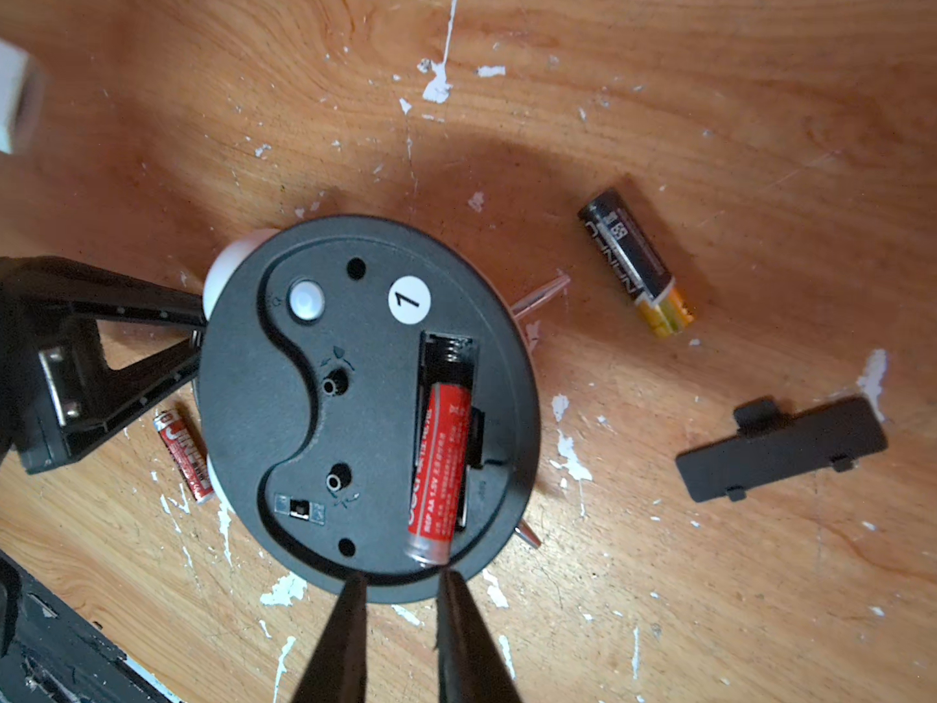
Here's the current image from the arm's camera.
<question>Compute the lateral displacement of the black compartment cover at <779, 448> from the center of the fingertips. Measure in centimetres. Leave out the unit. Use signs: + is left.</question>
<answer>-12.2</answer>
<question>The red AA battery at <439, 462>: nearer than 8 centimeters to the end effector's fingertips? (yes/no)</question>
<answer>Yes</answer>
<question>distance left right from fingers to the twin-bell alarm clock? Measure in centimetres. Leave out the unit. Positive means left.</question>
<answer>+1.2</answer>
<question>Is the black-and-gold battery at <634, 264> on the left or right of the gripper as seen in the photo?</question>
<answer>right</answer>
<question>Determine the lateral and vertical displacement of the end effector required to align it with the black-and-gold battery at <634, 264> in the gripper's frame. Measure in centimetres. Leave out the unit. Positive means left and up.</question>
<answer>-7.3, +4.8</answer>
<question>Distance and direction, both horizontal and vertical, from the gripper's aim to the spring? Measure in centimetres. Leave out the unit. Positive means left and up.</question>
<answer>-1.2, +3.0</answer>
